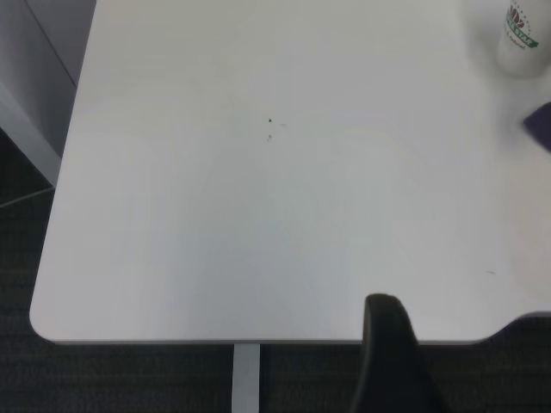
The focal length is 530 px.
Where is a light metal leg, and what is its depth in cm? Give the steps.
Pixel: (246, 379)
Opposite edges: (233, 378), (258, 378)
Size in pixels = 258 - 233 = 25 px
True size: about 6.2 cm
Depth = focal length * true size / size in pixels = 530 * 6.2 / 25 = 131.4 cm
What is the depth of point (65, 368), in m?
1.324
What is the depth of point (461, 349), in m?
1.304
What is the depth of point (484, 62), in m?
0.601
